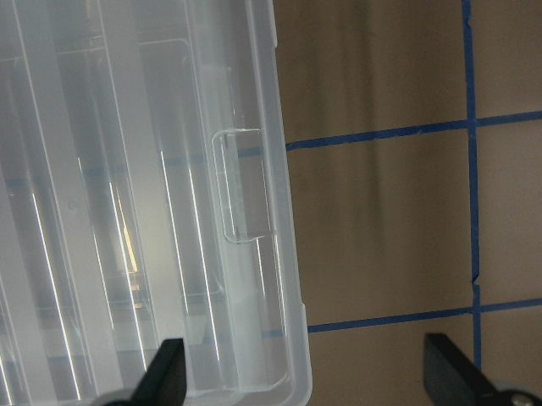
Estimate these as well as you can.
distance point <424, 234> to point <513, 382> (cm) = 25.1
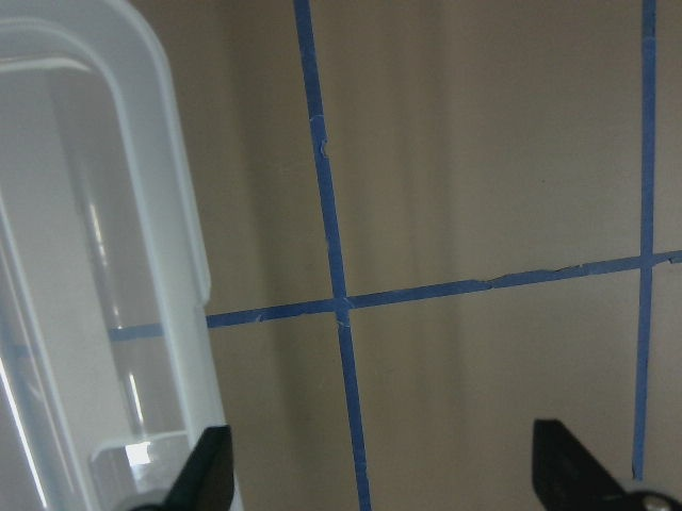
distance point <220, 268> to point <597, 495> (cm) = 29.0
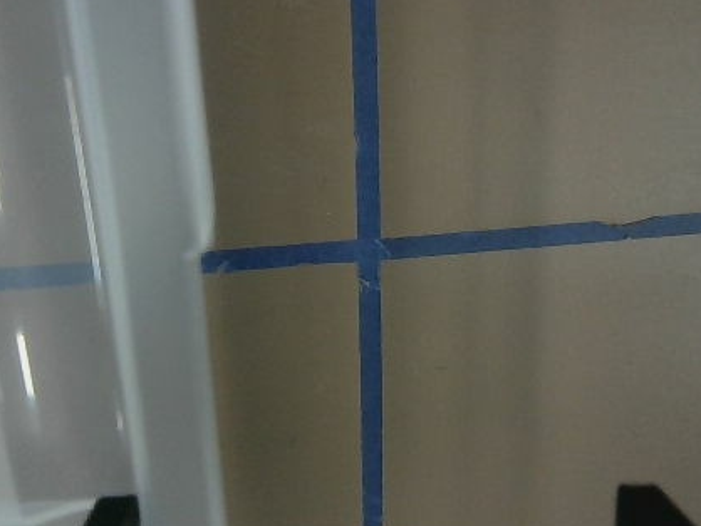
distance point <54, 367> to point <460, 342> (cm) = 17.8
